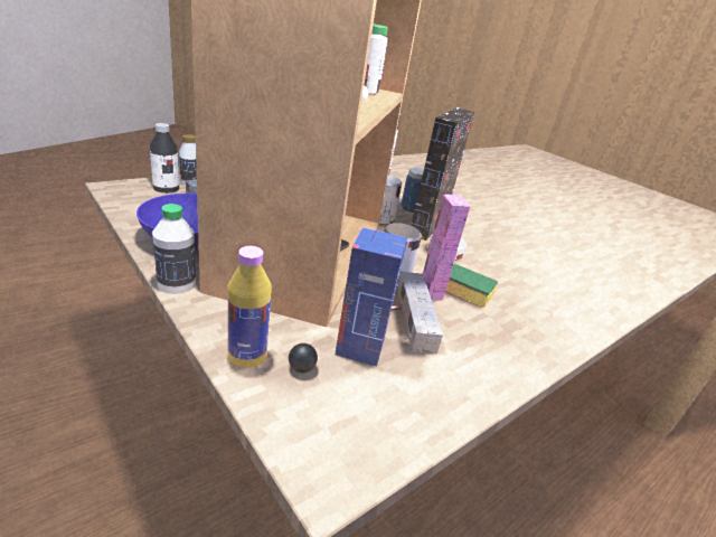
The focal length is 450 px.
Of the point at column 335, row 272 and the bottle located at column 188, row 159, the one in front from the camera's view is the point at column 335, row 272.
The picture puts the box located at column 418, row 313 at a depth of 76.7 centimeters.
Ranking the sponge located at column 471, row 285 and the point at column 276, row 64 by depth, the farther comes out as the sponge located at column 471, row 285.
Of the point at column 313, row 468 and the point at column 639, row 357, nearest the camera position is the point at column 313, row 468.
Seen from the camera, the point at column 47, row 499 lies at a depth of 116.9 centimeters.
